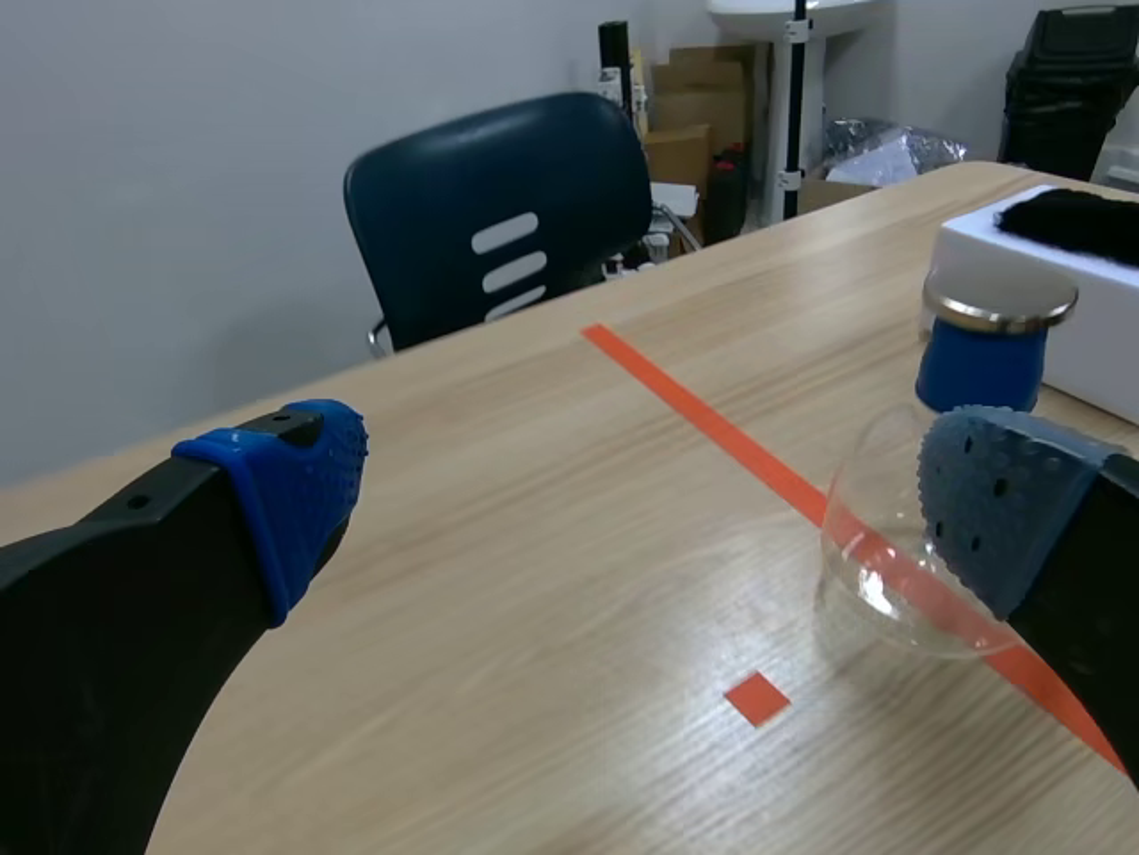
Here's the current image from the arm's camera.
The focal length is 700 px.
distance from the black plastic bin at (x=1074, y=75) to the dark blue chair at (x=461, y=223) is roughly 2068 millimeters
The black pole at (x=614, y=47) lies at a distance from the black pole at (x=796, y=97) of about 665 millimeters.
